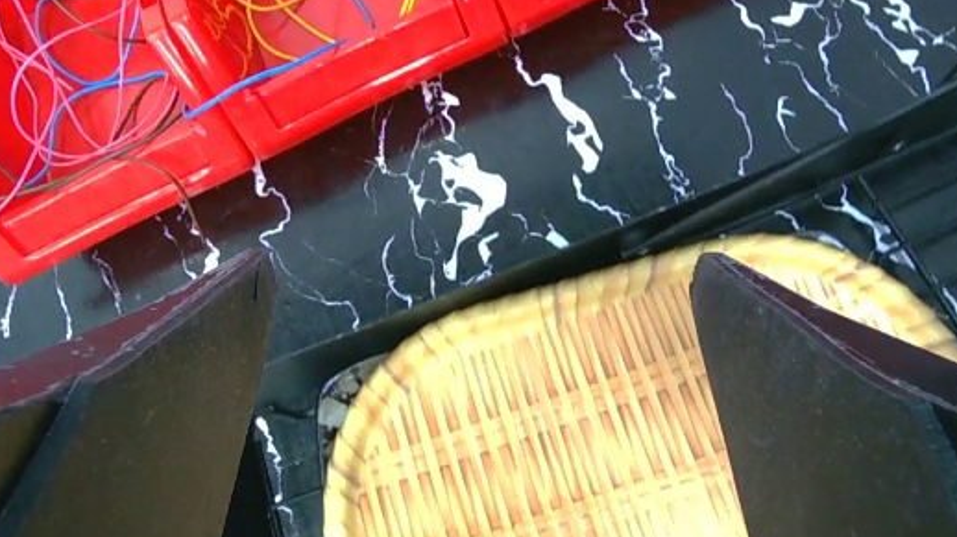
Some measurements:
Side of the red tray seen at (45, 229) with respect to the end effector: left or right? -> Left
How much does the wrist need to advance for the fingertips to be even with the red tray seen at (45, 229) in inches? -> Approximately 3.8 inches
